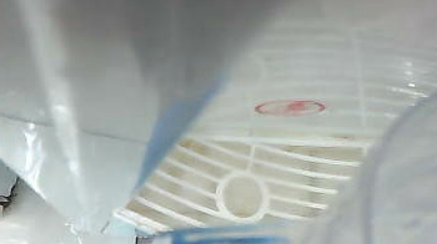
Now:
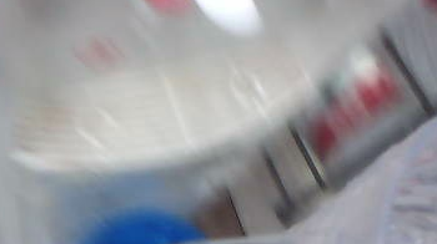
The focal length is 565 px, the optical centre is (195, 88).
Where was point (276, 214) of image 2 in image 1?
out of view
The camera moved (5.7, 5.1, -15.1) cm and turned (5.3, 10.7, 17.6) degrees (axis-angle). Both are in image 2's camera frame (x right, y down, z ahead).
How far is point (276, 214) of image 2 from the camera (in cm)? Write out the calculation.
Match in image 1: out of view, so can't triangulate
Depth by eye ≈ 93.2 cm
